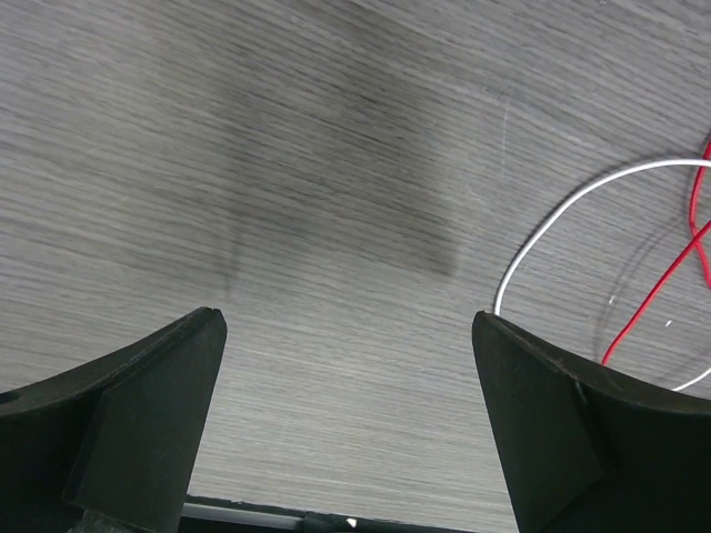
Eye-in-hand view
What's nearer the camera in this picture, the spot at (x=673, y=347) or the grey wood-grain table at (x=333, y=167)?
the grey wood-grain table at (x=333, y=167)
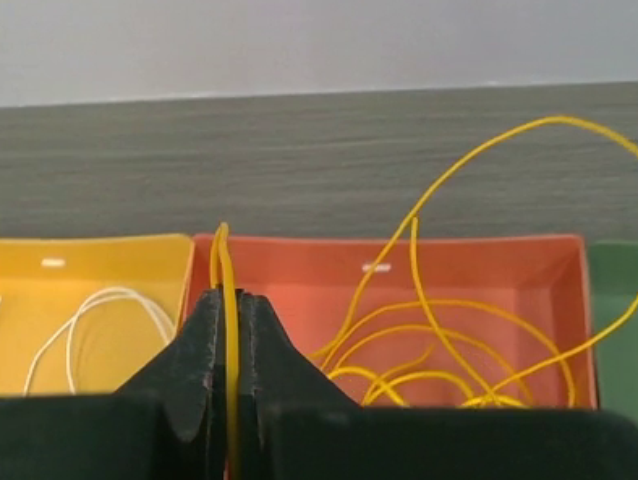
What's nearer the camera in this picture, the spot at (x=29, y=386) or the orange bin at (x=540, y=255)?
the orange bin at (x=540, y=255)
